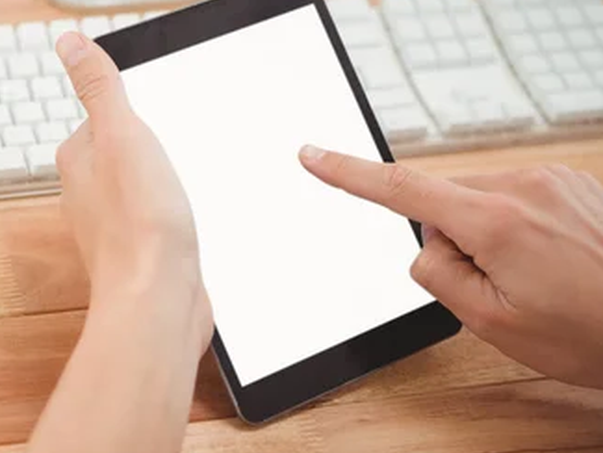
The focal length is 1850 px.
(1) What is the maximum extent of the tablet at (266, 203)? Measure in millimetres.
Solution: 193 millimetres.
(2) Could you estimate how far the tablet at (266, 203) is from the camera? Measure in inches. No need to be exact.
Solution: 35 inches.
